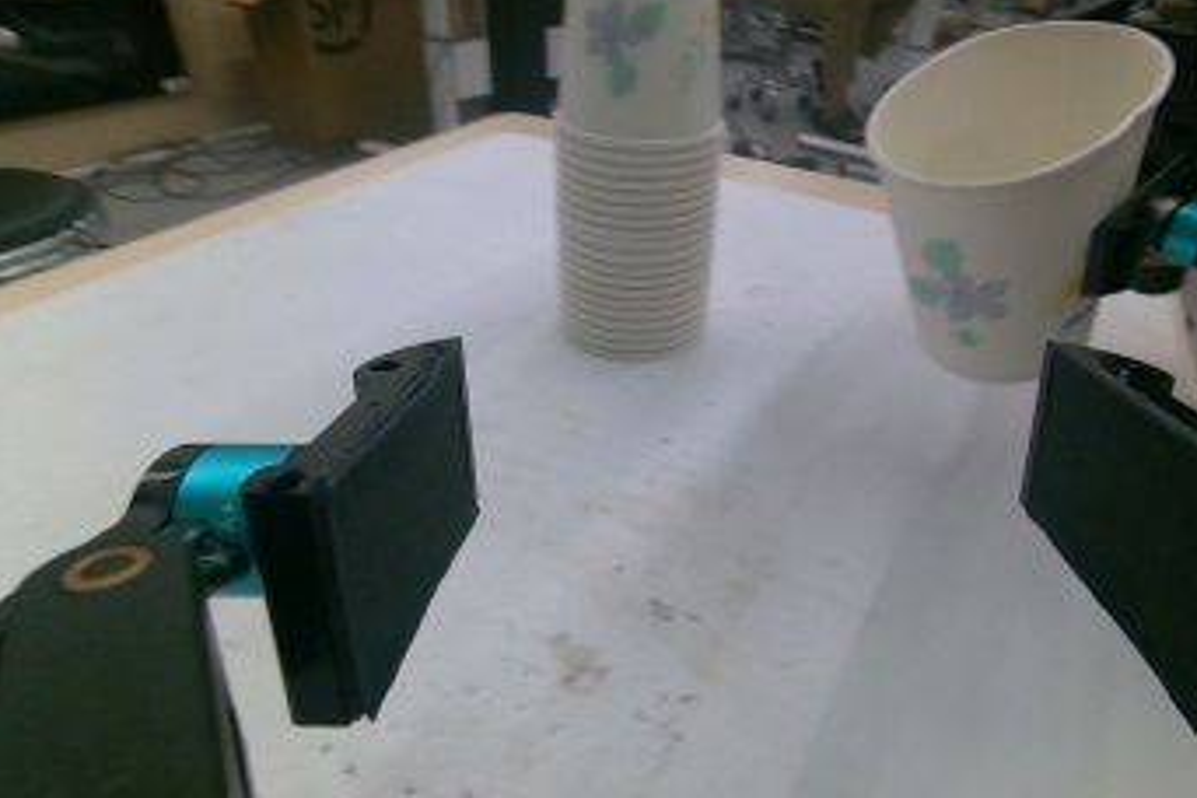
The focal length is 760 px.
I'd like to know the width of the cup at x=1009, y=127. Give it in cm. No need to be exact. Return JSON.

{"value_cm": 6}

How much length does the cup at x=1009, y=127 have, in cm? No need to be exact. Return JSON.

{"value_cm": 10}

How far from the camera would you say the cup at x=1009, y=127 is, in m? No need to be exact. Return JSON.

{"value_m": 0.22}

